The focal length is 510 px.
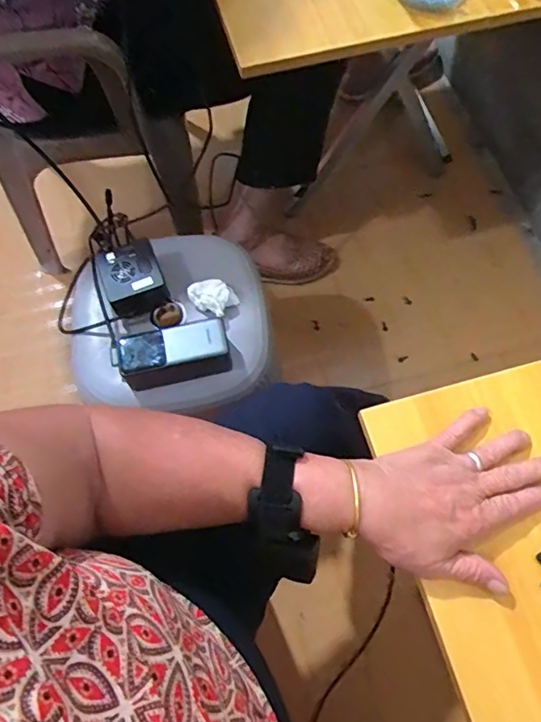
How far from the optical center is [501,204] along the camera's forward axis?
3.461 ft

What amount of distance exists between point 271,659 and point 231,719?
496 millimetres

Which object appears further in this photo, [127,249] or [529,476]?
[127,249]

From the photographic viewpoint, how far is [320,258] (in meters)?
0.962

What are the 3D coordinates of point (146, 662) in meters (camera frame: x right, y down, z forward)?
(-0.055, 0.134, 0.227)

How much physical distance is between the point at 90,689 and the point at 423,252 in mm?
941

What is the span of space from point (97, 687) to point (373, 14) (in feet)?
2.256

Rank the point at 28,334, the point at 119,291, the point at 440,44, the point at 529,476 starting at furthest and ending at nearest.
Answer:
the point at 440,44, the point at 28,334, the point at 119,291, the point at 529,476

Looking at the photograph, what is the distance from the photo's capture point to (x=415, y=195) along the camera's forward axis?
108.1 centimetres

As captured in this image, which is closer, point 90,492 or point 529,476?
point 90,492

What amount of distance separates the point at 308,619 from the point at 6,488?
2.060ft

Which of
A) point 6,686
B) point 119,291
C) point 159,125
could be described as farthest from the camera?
point 159,125

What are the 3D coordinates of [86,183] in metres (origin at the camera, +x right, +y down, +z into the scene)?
(-0.317, -0.306, 0.877)

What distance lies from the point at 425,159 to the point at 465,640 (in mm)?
931

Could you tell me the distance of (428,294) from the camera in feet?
3.255

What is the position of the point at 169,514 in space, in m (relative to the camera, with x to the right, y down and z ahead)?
(-0.065, 0.099, 0.328)

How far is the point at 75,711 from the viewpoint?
0.631 ft

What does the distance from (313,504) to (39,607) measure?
0.175 metres

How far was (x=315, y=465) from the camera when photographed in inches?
13.46

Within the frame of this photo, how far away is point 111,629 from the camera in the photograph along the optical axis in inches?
8.63

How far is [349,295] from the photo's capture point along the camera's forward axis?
960mm

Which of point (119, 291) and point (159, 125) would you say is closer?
point (119, 291)

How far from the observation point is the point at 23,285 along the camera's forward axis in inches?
34.26
